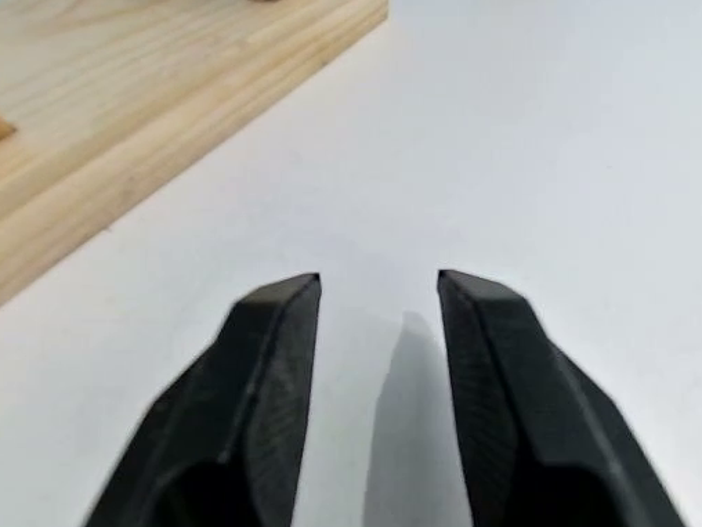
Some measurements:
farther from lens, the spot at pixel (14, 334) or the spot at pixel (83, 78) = the spot at pixel (83, 78)
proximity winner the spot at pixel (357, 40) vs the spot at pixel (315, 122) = the spot at pixel (315, 122)
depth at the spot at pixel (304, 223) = 5 in
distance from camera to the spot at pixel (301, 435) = 3 in
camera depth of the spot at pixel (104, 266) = 5 in
